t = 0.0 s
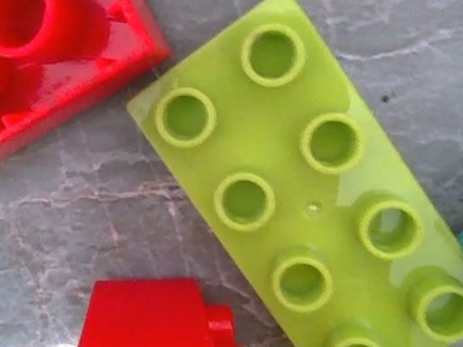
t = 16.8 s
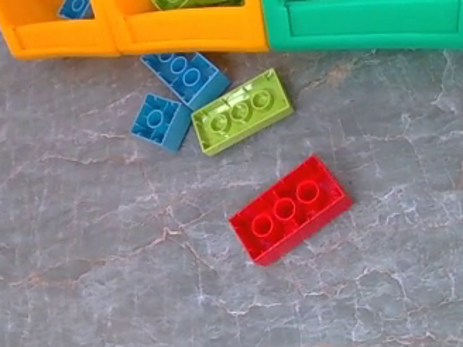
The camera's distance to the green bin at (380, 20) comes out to 0.306 metres.
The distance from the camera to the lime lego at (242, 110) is 0.367 metres.
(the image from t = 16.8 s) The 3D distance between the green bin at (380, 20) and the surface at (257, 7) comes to 0.071 metres.
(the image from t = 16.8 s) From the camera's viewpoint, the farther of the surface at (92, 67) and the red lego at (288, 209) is the surface at (92, 67).
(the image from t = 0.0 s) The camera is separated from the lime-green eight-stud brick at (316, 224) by 0.091 metres.
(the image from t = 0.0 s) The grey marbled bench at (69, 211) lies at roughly 0.102 metres from the camera.
